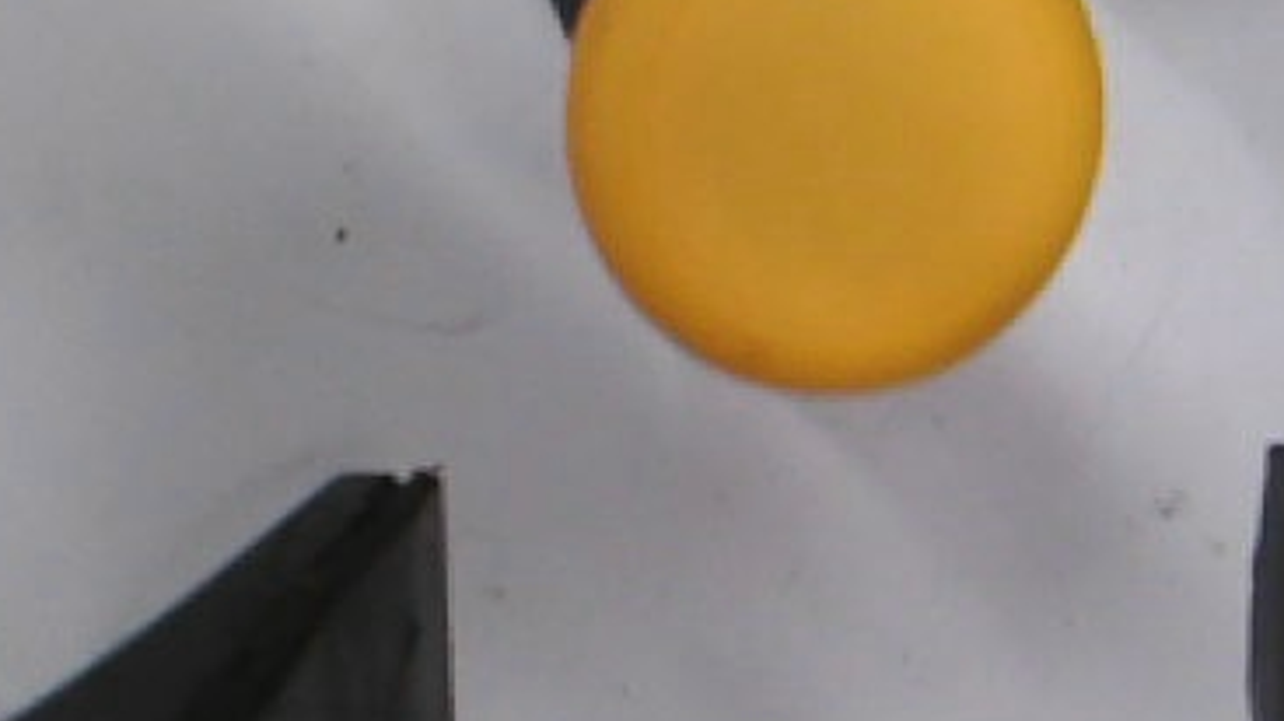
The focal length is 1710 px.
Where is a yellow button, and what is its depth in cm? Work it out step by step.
Location: (834, 96)
Edge pixels: (568, 113), (1100, 113)
Size in the image = 1100 − 568 = 532 px
Physical size ≈ 3.8 cm
Depth = focal length × physical size ÷ size in the image = 1710 × 3.8 ÷ 532 = 12.2 cm
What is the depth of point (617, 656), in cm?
19.5
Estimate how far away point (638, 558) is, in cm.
19.5
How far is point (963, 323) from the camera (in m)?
0.121
